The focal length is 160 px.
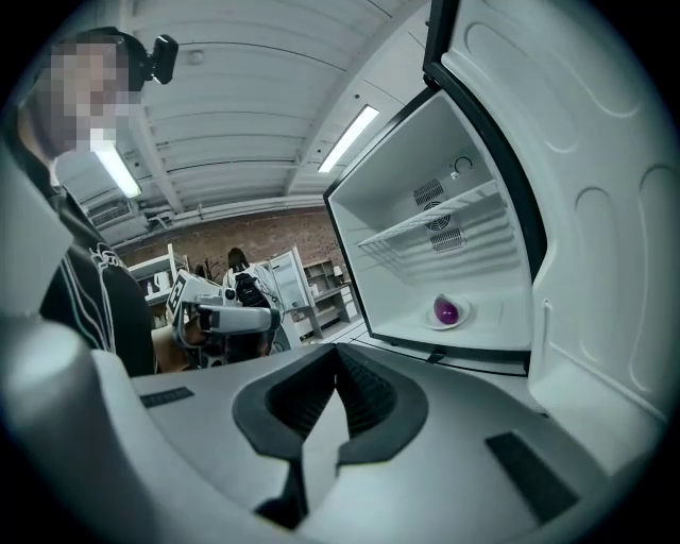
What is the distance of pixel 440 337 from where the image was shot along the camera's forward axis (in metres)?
0.289

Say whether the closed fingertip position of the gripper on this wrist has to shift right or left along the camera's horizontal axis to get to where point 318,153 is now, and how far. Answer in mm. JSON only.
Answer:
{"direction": "left", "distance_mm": 345}

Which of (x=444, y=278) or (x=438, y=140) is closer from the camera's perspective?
(x=438, y=140)

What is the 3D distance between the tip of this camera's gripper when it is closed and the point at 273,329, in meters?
0.086

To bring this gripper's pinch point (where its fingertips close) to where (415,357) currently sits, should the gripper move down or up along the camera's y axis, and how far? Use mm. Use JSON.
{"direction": "down", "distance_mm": 166}

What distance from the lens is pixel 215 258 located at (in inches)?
91.01

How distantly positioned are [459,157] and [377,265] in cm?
38.2

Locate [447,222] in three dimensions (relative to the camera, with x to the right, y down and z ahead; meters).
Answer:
(0.297, -0.122, 0.385)

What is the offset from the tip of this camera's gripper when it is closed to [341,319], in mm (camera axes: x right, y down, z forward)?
(45, 1007, 3051)

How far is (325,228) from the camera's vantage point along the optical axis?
357.2cm

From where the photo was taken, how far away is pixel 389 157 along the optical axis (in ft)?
1.014

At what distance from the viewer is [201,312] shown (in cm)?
15.6

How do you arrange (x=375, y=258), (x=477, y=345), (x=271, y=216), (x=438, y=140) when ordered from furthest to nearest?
(x=271, y=216) → (x=375, y=258) → (x=438, y=140) → (x=477, y=345)

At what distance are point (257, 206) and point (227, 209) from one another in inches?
20.46

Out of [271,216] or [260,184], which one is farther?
[271,216]

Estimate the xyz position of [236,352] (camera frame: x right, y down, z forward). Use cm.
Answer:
(-14.2, 11.8, 18.4)

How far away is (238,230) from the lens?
2.592m

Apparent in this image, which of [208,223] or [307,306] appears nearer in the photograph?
[307,306]

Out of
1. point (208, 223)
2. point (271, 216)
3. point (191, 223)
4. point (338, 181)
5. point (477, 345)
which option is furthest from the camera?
point (271, 216)

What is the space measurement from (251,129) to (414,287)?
7.770ft

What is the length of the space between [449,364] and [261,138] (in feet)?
8.669

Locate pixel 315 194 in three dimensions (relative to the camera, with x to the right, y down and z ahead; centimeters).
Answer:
(-54.7, -159.7, 337.0)

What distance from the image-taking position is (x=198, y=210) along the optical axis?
1.939 m

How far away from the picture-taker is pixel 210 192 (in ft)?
7.047

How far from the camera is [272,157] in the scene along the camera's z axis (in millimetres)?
2071

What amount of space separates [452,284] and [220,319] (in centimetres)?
54.4

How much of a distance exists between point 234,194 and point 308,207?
1.557m
